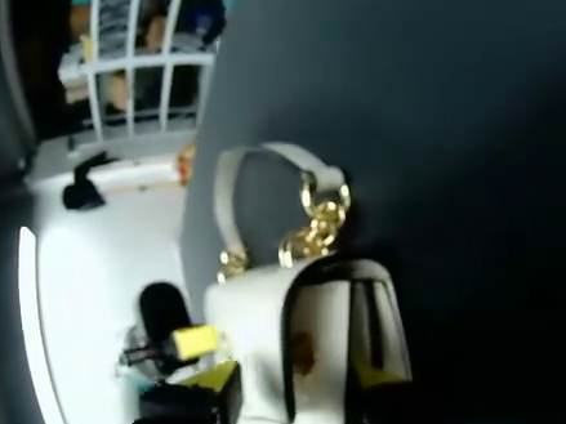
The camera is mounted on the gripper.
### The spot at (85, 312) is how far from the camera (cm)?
209.0 centimetres.

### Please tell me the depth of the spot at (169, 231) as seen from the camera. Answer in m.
2.920 metres.

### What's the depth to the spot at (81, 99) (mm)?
2726 millimetres.

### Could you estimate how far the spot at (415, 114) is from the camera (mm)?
88 millimetres.

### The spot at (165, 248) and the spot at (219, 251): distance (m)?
2.739 metres.

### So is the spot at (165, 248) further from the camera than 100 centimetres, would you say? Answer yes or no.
Yes.

